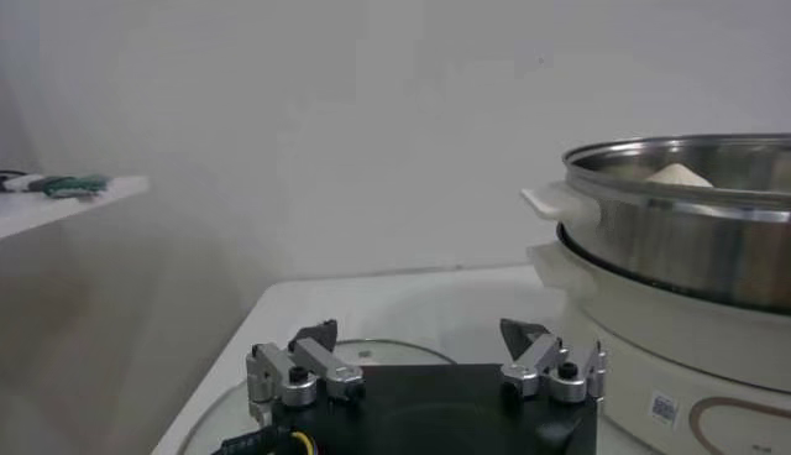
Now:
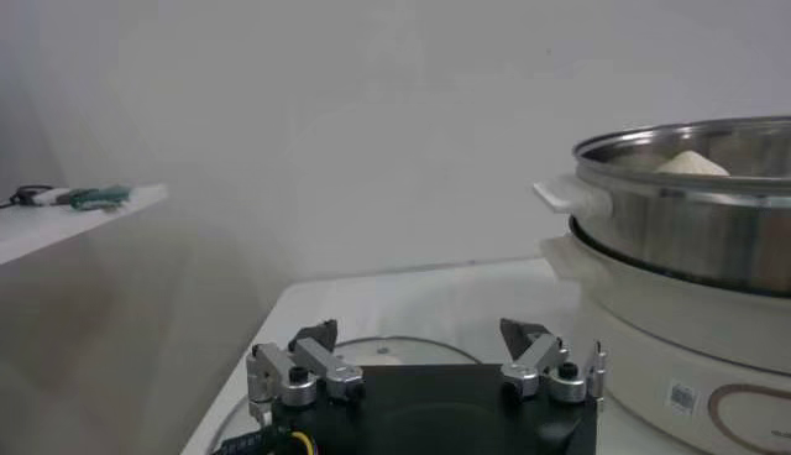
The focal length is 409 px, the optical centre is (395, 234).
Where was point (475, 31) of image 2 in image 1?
[469, 36]
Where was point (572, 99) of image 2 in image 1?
[563, 108]
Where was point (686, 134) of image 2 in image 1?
[674, 147]
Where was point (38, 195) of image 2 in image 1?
[10, 181]
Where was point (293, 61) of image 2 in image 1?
[285, 57]
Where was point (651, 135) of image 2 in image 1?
[641, 147]
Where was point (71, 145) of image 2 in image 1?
[50, 132]
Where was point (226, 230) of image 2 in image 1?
[210, 226]
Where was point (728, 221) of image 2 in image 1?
[714, 234]
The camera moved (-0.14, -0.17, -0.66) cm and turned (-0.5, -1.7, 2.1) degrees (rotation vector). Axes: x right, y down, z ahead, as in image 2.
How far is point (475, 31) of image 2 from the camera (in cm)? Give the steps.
Match in image 1: (469, 36)
Lens distortion: small
With the camera's turn undone = (469, 36) rotated by (0.5, 1.7, -2.1) degrees = (474, 28)
Shift in y = 28 − 31 = -3 px, too small to triangulate
Depth ≈ 58.1 cm
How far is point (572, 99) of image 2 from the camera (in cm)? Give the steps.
Match in image 1: (563, 108)
Lens distortion: small
With the camera's turn undone = (563, 108) rotated by (0.5, 1.7, -2.1) degrees = (573, 96)
Shift in y = 96 − 99 = -3 px, too small to triangulate
Depth ≈ 61.0 cm
